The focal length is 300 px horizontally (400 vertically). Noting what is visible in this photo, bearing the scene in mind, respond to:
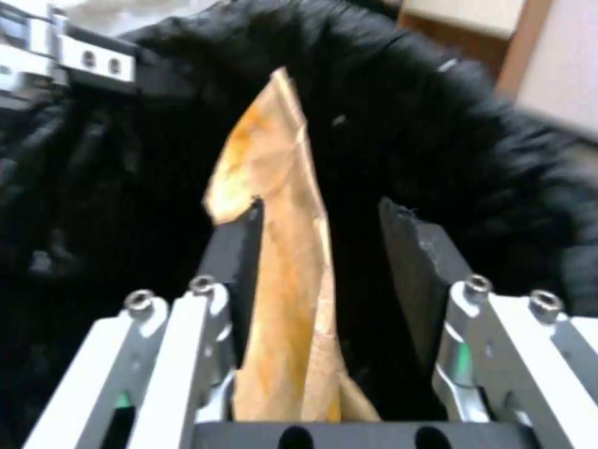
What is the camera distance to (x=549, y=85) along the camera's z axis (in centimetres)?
111.7

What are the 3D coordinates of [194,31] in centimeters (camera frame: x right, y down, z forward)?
(-6.1, -8.4, 17.4)

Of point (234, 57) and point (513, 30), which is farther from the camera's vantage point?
point (513, 30)

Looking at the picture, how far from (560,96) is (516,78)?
16.3 cm

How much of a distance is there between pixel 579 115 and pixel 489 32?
453 millimetres

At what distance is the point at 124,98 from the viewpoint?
168 mm

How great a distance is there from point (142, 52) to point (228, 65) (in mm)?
47

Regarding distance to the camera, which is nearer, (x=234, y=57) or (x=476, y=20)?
(x=234, y=57)

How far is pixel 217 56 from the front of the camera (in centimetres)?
17.9

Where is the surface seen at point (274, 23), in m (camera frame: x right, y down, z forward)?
(-0.016, -0.090, 0.180)

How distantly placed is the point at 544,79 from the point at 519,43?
23.4 centimetres

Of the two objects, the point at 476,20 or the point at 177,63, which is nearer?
the point at 177,63

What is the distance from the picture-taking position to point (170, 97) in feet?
0.59

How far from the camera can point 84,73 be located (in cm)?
14.7

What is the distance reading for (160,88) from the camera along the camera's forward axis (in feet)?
0.58

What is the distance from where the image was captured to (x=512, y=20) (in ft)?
2.94

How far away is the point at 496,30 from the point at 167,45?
107.8 centimetres

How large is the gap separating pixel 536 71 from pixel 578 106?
0.16m

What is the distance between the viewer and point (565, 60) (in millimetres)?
1071

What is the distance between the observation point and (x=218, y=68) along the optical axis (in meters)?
0.18

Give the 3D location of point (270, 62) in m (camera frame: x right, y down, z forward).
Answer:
(-0.019, -0.076, 0.186)
